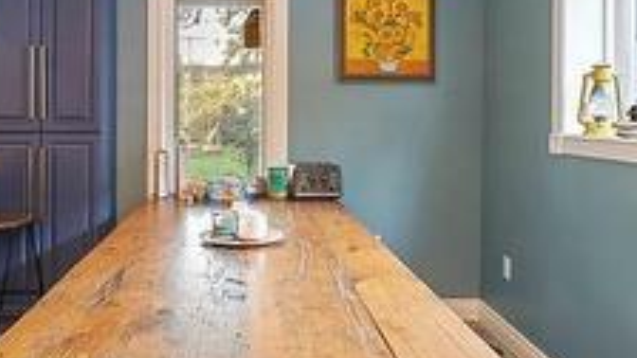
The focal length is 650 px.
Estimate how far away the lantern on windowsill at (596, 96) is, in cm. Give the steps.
Endpoints: (599, 62), (599, 138)
Physical size ~ 31.1 cm
Size in pixels = 138 - 62 = 76 px
Distance from the camera = focal length * physical size / size in pixels = 650 * 31.1 / 76 = 266.0 cm
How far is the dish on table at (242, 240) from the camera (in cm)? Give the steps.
Endpoints: (200, 242), (284, 239)
Physical size ~ 27.7 cm
Size in pixels = sqrt((284 - 200)**2 + (242 - 239)**2) = 84 px
Distance from the camera = focal length * physical size / size in pixels = 650 * 27.7 / 84 = 214.3 cm
